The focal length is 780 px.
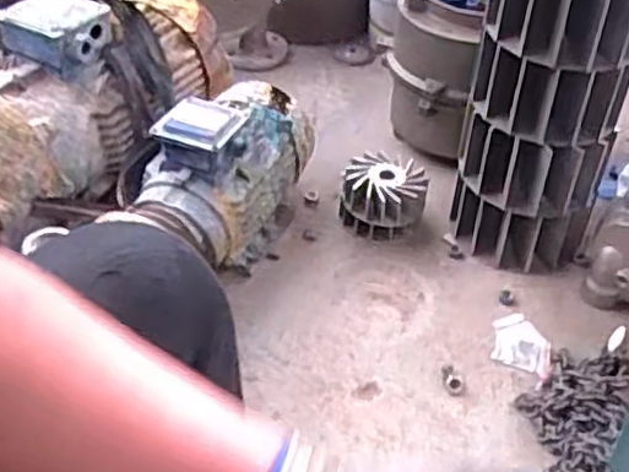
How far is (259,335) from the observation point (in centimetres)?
115.5

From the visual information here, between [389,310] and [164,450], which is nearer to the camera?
[164,450]

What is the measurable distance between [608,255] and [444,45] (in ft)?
1.398

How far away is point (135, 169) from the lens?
3.874ft

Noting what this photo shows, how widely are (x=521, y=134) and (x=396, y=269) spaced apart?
0.972 ft

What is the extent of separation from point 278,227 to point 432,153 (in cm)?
33.1

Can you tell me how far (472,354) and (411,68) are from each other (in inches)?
20.43

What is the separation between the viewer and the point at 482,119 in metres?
1.136

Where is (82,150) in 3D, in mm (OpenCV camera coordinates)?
(-322, -121, 1117)

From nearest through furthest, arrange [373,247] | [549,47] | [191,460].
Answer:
[191,460] → [549,47] → [373,247]

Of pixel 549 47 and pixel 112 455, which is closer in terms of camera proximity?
pixel 112 455

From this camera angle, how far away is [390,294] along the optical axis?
1203 millimetres

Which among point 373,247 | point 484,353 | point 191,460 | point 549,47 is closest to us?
point 191,460

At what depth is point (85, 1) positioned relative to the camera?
3.819 ft

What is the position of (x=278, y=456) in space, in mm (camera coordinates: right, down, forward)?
(-17, 113, 409)

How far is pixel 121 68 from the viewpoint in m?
1.199

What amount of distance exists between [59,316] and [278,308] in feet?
2.523

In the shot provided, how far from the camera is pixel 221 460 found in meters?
0.409

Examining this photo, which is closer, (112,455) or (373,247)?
(112,455)

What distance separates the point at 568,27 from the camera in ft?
3.241

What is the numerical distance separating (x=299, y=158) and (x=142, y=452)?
2.911ft

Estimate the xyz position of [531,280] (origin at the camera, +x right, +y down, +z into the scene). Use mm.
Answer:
(348, 71, 1229)

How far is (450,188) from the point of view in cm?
132.1
